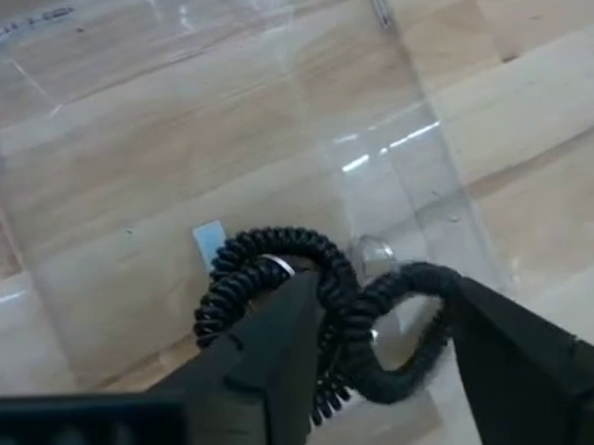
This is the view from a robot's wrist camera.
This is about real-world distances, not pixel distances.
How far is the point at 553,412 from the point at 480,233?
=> 14.3 centimetres
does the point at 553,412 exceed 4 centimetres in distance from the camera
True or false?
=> true
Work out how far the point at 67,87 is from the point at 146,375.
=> 10.8 centimetres
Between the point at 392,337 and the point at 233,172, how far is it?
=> 8.8 centimetres
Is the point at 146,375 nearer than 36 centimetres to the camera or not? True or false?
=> true
